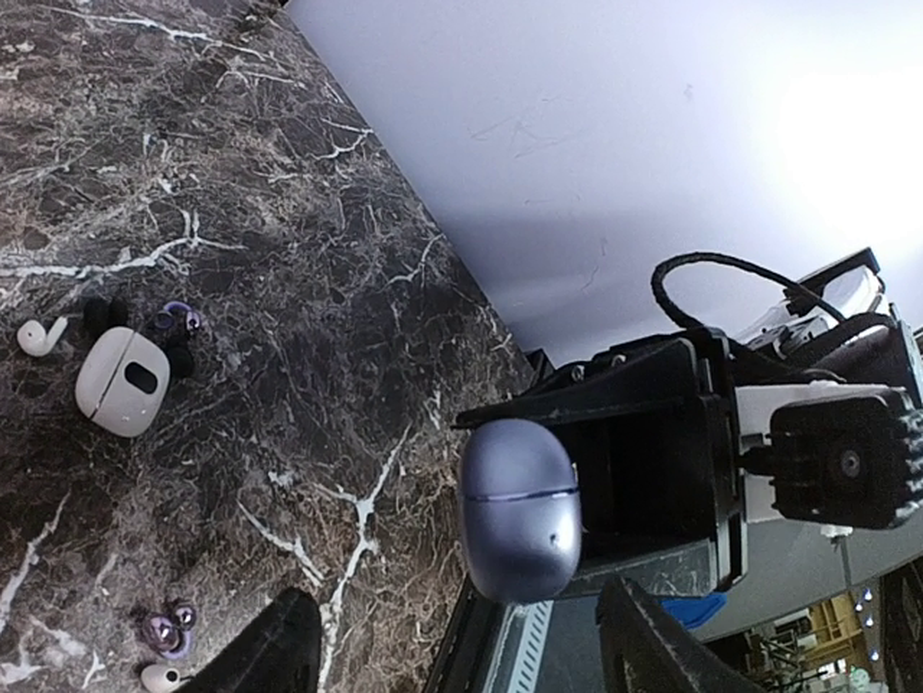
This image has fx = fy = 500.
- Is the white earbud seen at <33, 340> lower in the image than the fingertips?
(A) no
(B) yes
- A
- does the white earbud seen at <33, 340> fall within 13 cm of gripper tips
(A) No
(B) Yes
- A
